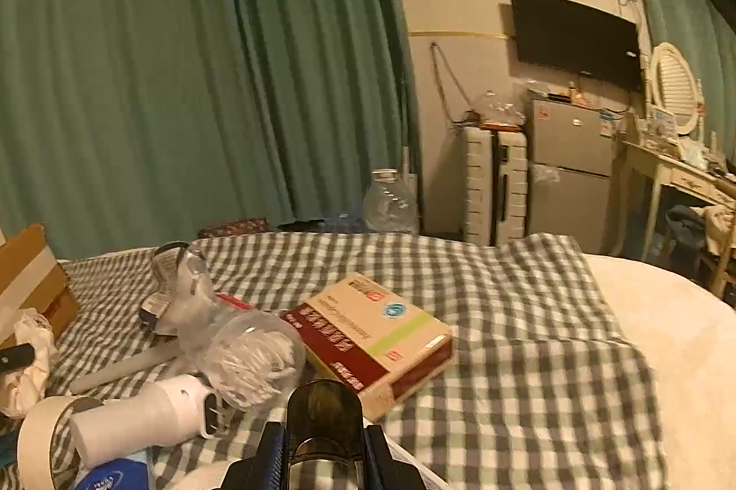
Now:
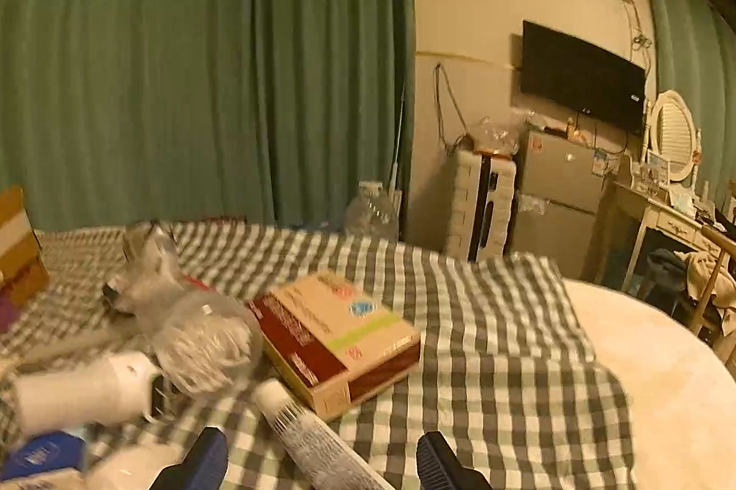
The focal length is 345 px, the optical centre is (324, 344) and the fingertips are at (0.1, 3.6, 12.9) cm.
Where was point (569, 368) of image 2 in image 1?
[595, 348]
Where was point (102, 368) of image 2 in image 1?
[155, 394]
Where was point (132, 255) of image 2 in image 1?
[163, 277]
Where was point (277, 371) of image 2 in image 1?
[321, 377]
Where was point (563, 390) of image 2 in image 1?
[591, 369]
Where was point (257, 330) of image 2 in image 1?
[298, 341]
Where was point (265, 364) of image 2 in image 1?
[309, 371]
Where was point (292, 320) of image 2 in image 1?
[330, 328]
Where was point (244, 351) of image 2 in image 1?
[288, 362]
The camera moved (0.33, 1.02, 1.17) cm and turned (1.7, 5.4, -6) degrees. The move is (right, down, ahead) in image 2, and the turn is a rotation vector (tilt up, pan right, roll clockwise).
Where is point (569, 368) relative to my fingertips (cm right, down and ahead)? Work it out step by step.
Same point in image 1: (595, 348)
Lens distortion: too large to triangulate
Estimated depth ≈ 17.7 cm
Right of the camera ≈ 15.5 cm
Down from the camera ≈ 1.5 cm
Offset = (right, down, depth) - fingertips = (15.5, 1.5, 17.7) - (0.1, 3.6, 12.9) = (15.4, -2.1, 4.8) cm
Between the fingers? no
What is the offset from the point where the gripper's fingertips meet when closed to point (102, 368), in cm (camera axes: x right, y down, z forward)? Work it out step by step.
Same point in image 1: (155, 394)
Lens distortion: large, but it mostly cancels out here
Without the rotation = (155, 394) rotated by (-1.7, -5.4, 6) degrees = (107, 387)
Shift in y = 387 - 368 = 19 px
Pixels from centre = 387 - 344 = 43 px
Depth = (focal length * move down - pixels from centre * move ahead) / shift = (345 * 1.02 - 43 * 1.17) / 19 = (351.9 - 50.31) / 19 = 301.59 / 19 = 15.9 cm
Right of the camera ≈ -12.1 cm
Down from the camera ≈ 1.3 cm
Offset = (right, down, depth) - fingertips = (-12.1, 1.3, 15.9) - (0.1, 3.6, 12.9) = (-12.2, -2.3, 3.0) cm
Between the fingers? no
